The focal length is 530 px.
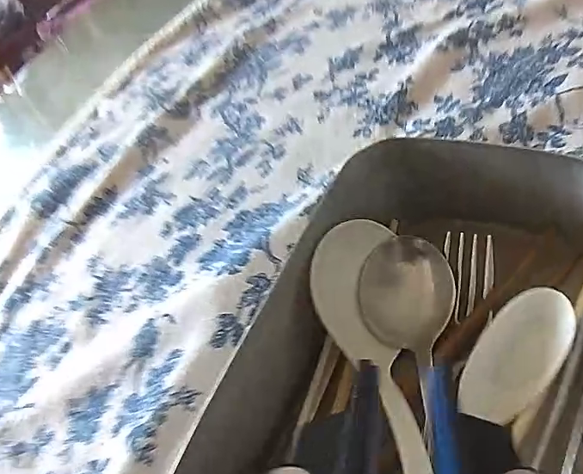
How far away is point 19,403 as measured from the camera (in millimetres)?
300

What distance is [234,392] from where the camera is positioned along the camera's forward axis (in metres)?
0.192

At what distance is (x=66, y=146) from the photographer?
0.497 m

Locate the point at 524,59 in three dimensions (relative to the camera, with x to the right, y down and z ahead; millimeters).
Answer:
(157, -126, 328)

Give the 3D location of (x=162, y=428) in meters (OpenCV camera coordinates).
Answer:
(-0.067, 0.093, 0.246)

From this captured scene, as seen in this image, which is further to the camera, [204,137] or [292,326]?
[204,137]

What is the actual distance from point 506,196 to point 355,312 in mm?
86

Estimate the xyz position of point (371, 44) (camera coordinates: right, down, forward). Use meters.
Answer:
(0.060, -0.154, 0.401)

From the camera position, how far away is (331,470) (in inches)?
3.34

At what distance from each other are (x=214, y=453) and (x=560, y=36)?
0.351 m

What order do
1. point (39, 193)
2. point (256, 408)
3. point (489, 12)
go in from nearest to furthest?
point (256, 408)
point (489, 12)
point (39, 193)

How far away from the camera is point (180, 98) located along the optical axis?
0.450m

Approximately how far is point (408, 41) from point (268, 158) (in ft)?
0.491

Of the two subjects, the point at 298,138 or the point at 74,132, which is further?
the point at 74,132

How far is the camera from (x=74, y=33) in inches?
31.46

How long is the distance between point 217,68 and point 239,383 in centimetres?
34.4

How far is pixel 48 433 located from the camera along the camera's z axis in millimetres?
275

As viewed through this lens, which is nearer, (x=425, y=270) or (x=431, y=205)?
(x=425, y=270)

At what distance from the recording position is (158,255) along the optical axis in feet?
1.092

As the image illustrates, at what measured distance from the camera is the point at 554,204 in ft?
0.688

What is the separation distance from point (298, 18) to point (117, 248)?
28.2 cm

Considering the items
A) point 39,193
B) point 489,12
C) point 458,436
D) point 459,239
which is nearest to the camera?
point 458,436

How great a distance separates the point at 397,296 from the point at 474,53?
8.81 inches
